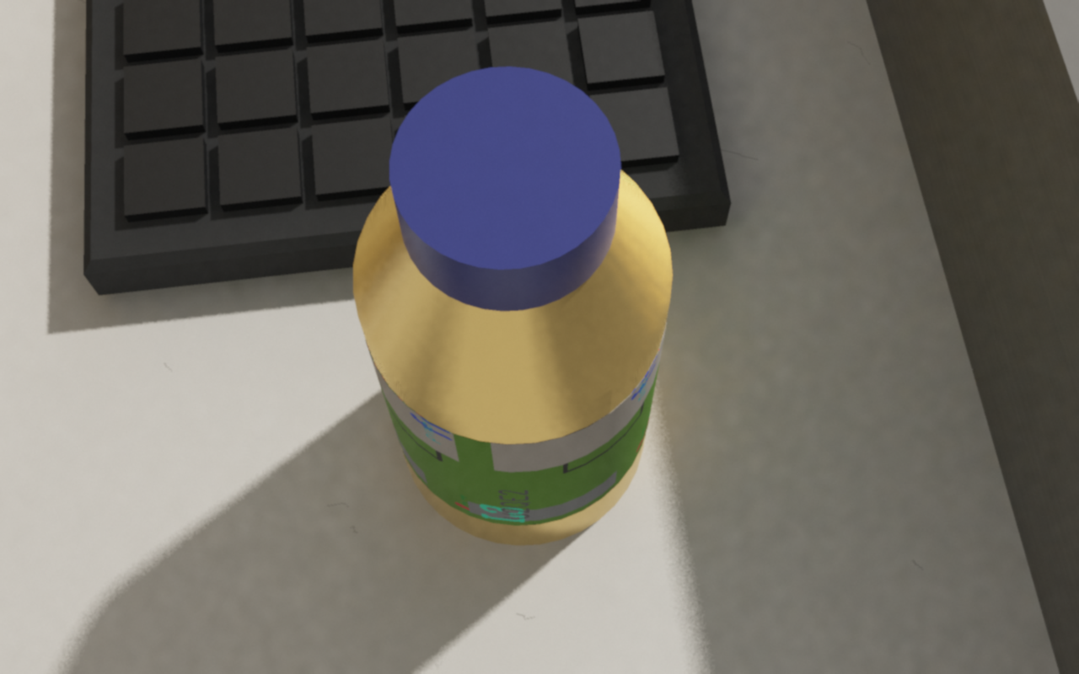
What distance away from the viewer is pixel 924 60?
282 millimetres

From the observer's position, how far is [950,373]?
0.279m

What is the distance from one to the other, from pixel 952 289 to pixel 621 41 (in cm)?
8.5

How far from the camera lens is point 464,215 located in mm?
178

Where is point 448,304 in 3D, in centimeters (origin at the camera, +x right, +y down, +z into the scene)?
(-1.2, -0.4, 19.0)

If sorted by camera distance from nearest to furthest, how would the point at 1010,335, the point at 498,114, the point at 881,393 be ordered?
1. the point at 498,114
2. the point at 1010,335
3. the point at 881,393

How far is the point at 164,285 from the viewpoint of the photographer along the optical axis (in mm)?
285

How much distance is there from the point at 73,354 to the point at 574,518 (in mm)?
109

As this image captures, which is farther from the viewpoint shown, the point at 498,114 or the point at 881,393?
the point at 881,393

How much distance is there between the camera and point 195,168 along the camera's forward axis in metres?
0.280

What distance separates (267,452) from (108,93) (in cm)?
8.4

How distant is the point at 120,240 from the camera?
0.277 m

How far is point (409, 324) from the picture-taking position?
0.197 metres

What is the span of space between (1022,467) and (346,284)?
13.7 cm

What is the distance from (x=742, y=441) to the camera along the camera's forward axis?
0.900 feet

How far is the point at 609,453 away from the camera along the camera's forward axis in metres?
0.232

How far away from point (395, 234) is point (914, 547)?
0.128m

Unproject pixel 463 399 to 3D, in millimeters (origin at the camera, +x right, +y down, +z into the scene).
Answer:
(-11, 9, 199)

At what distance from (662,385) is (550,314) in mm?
93

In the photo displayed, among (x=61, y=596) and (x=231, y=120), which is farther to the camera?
(x=231, y=120)

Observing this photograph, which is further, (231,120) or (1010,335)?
(231,120)

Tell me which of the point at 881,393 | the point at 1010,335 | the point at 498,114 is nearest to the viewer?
the point at 498,114

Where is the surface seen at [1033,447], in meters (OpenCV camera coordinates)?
(0.090, 0.020, 0.253)
